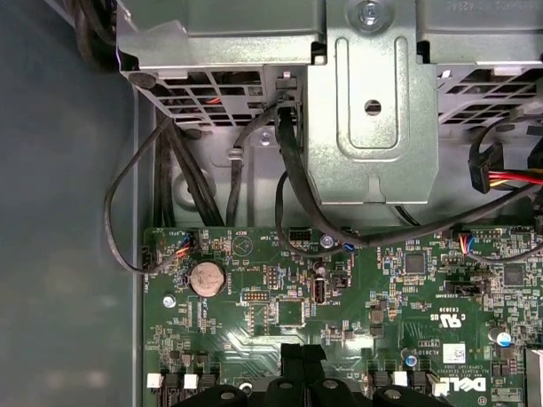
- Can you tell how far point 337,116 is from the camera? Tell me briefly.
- The camera is 12.9 cm from point 337,116.
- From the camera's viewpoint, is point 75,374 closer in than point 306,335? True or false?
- true
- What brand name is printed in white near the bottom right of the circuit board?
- DELL
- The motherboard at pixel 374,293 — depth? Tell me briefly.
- The depth is 20.6 cm.
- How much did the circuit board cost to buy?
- Can't tell from the photo.
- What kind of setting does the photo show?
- It shows the inside of an opened metal computer chassis, with a circuit board and cables.
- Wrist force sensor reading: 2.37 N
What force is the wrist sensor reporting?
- The wrist sensor is reporting 2.37 N.
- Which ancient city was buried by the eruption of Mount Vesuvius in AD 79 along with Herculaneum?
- Pompeii was buried by that eruption along with Herculaneum.
